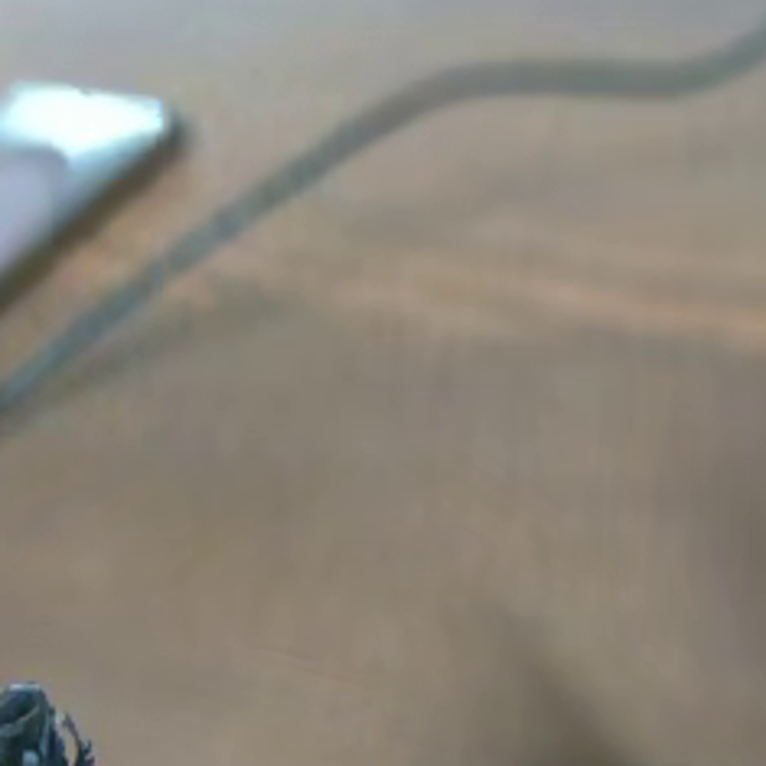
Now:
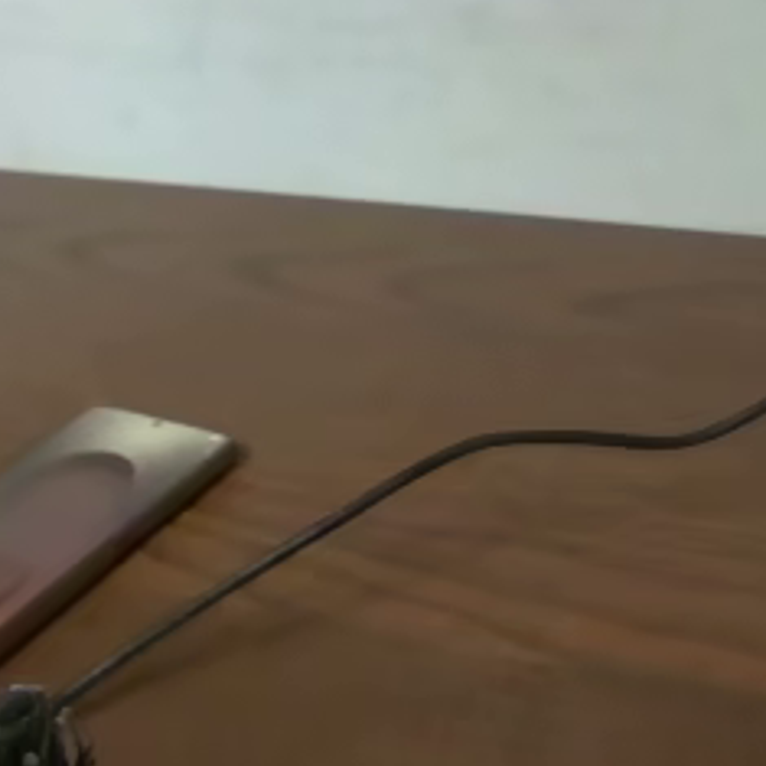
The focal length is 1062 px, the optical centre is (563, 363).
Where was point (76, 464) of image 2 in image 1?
[2, 154]
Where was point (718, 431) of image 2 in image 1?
[729, 81]
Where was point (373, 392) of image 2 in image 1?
[335, 61]
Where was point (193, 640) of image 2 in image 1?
[147, 332]
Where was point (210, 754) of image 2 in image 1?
[171, 447]
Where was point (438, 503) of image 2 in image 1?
[413, 175]
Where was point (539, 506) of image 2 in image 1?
[527, 172]
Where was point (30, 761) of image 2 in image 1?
on the gripper
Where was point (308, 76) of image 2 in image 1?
out of view
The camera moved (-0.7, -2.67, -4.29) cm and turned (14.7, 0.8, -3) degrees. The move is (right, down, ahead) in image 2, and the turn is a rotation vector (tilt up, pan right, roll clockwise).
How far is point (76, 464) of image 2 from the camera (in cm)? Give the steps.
In image 1: (2, 154)
Lens distortion: small
Corrected for the turn = (2, 154) rotated by (-14.7, -0.8, 3) degrees = (-1, 400)
Disparity in x = -1 - 76 = -77 px
Pixels from centre = -1 - 563 = -564 px
Depth = (focal length * move right - pixels from centre * move ahead) / disparity = (1062 * (-0.7) - (-564) * (-4.29)) / (-77) = (-743.4 - 2419.56) / (-77) = -3162.96 / (-77) = 41.1 cm
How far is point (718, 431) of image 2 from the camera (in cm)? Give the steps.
In image 1: (729, 81)
Lens distortion: small
Corrected for the turn = (729, 81) rotated by (-14.7, -0.8, 3) degrees = (716, 368)
Disparity in y = 368 - 431 = -63 px
Pixels from centre = 368 - 363 = 5 px
Depth = (focal length * move down - pixels from centre * move ahead) / disparity = (1062 * (-2.67) - 5 * (-4.29)) / (-63) = (-2835.54 - (-21.45)) / (-63) = -2814.09 / (-63) = 44.7 cm
